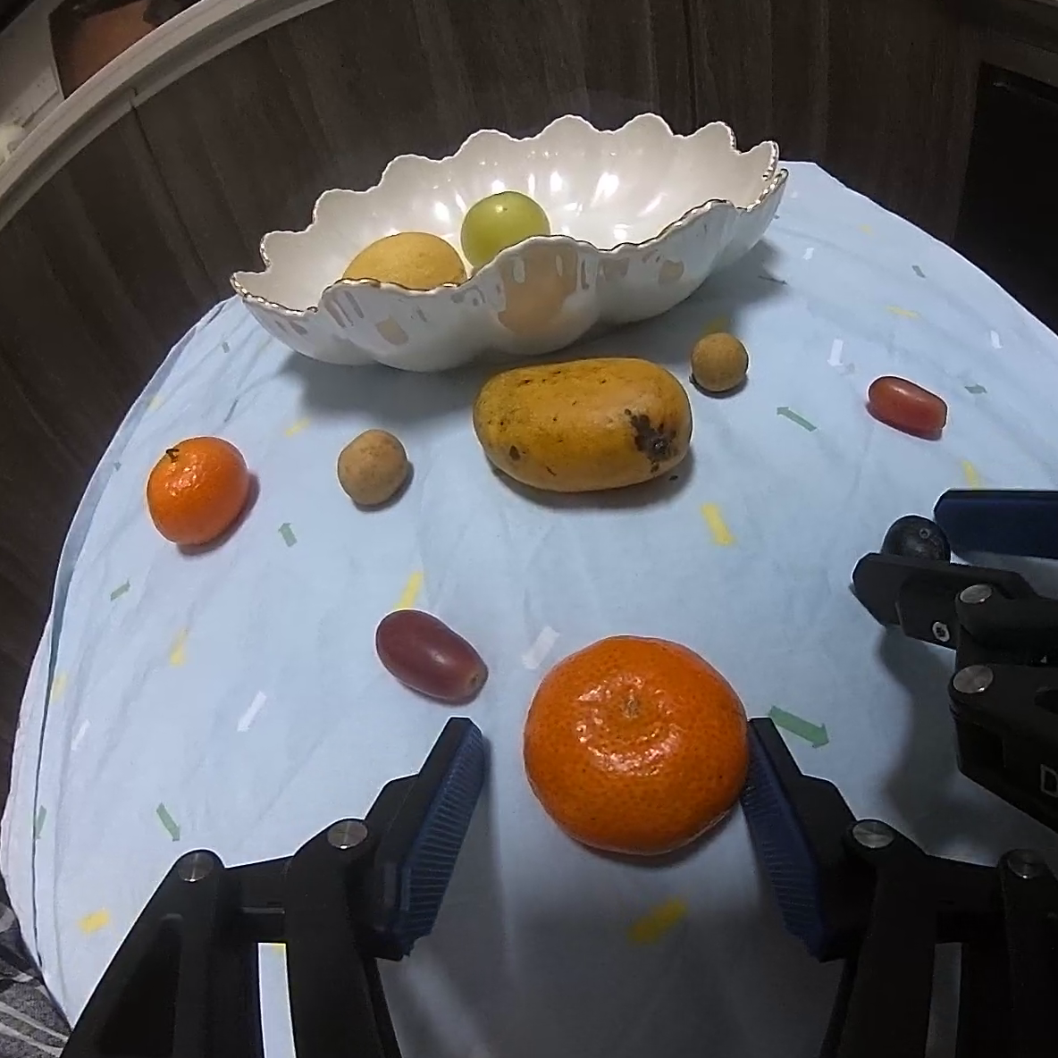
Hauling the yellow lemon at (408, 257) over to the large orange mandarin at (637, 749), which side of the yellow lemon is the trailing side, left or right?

left

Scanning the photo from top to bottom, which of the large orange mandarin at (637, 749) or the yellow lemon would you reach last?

the large orange mandarin

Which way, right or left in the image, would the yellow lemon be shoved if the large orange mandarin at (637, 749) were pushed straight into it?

left

